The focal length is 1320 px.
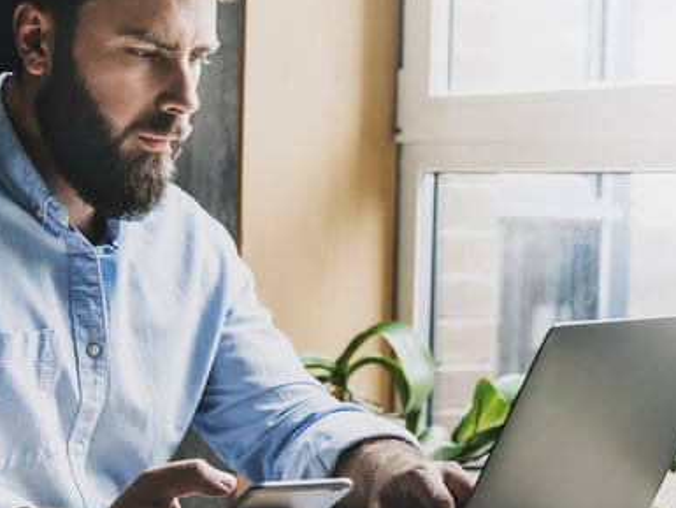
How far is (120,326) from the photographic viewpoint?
1.66 m

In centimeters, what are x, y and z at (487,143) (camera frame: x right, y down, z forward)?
(30, -22, 264)

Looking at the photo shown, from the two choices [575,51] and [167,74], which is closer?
[167,74]

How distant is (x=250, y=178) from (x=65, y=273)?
103cm

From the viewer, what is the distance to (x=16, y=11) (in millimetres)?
1715

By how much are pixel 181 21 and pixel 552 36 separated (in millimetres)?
1164

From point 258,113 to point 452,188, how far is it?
0.45 metres

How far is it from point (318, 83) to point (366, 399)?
2.13ft

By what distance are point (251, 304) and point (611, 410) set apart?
2.56 ft

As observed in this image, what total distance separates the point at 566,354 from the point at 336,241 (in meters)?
1.69

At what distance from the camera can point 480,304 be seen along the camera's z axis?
8.94 feet

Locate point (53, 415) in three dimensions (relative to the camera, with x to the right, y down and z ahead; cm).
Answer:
(-34, 19, 156)

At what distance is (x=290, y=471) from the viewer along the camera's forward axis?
165 centimetres

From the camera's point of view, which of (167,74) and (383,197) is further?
(383,197)

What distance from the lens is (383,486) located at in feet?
4.73

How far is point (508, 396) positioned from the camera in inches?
91.1

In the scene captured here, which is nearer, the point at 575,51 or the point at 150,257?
the point at 150,257

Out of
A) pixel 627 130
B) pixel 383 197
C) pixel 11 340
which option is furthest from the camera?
pixel 383 197

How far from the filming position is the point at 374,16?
278cm

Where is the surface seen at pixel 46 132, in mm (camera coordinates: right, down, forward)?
(-373, -155, 1676)

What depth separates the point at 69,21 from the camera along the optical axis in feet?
5.46

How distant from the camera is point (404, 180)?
111 inches

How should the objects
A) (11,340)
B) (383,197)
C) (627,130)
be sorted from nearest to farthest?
(11,340) → (627,130) → (383,197)
